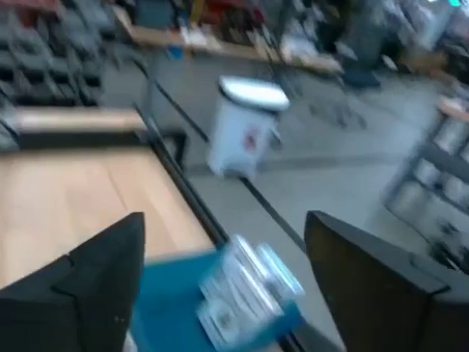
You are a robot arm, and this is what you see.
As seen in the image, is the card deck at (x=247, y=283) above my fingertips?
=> No.
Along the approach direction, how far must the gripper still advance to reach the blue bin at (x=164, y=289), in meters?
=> 0.261 meters.
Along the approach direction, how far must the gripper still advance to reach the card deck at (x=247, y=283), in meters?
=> 0.218 meters.
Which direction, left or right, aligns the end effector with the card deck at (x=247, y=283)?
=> Right.
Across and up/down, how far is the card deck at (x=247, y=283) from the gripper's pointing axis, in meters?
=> Right by 0.053 meters, then down by 0.205 meters.
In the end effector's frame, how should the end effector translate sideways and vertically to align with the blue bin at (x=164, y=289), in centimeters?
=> Left by 4.7 centimeters, then down by 24.8 centimeters.
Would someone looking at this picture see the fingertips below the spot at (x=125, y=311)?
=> No.
